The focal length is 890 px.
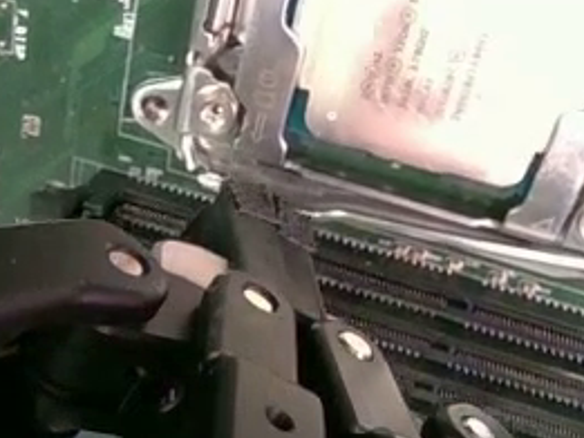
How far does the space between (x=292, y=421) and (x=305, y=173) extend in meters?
0.077

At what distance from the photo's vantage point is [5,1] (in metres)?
0.165

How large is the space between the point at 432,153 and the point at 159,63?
0.052 metres

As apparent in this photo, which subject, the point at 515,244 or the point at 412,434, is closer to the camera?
the point at 412,434

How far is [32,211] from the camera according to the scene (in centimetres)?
18.3

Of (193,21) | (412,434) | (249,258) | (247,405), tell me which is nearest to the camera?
(247,405)

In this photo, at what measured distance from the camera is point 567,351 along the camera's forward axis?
0.566ft

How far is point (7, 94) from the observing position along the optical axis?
174 mm

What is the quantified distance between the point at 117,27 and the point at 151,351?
0.077 m

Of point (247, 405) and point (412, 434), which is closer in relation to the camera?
point (247, 405)

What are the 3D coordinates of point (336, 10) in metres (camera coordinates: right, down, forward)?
(0.007, -0.033, 0.147)

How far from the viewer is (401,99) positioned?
151 mm

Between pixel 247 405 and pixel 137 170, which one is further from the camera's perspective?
pixel 137 170

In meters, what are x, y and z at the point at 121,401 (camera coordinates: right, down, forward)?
(-0.021, 0.023, 0.107)

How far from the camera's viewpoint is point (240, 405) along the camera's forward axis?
0.293 feet

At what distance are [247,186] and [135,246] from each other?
0.166 ft

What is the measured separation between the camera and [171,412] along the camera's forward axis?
103mm

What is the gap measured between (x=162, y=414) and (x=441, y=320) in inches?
3.25

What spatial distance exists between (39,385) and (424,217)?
0.084 meters

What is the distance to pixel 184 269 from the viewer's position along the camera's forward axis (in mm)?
126

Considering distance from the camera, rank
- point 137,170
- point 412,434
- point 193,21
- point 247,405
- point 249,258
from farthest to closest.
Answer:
point 137,170 → point 193,21 → point 249,258 → point 412,434 → point 247,405

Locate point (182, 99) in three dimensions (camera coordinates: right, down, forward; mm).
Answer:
(-20, -22, 162)

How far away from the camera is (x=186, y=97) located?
161 millimetres
